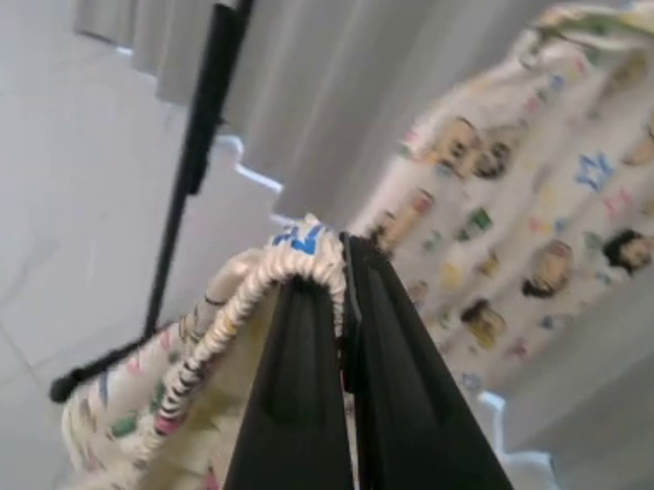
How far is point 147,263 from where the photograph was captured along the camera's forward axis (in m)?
1.261

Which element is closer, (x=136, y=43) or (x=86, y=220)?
(x=86, y=220)

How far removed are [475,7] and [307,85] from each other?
1.543 feet

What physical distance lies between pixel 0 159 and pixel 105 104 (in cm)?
36.8

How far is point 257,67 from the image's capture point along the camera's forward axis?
4.832ft

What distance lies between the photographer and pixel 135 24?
1.653 meters

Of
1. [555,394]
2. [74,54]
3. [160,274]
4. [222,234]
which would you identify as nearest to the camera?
[160,274]

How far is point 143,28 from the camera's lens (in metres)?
1.627

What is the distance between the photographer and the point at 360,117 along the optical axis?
1.322m

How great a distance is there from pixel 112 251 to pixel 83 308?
0.170 m

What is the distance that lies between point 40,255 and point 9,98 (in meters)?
0.548

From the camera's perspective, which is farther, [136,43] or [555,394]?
[136,43]

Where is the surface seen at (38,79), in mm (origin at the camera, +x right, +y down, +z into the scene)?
(-819, -469, 1529)

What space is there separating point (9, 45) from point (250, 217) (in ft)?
2.928

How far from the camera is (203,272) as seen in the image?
1318 millimetres

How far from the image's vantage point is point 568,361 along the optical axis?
1185mm

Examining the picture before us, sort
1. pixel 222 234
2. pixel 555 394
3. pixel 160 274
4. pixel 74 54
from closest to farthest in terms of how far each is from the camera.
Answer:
pixel 160 274
pixel 555 394
pixel 222 234
pixel 74 54

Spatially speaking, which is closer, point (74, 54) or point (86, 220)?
point (86, 220)

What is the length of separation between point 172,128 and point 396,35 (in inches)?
29.16

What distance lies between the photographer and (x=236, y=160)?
1.629m

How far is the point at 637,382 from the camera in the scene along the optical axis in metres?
1.086

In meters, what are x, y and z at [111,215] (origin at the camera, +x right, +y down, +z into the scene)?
(-0.524, -0.072, 1.311)

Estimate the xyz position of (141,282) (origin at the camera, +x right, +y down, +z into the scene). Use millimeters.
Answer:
(-419, 84, 1224)
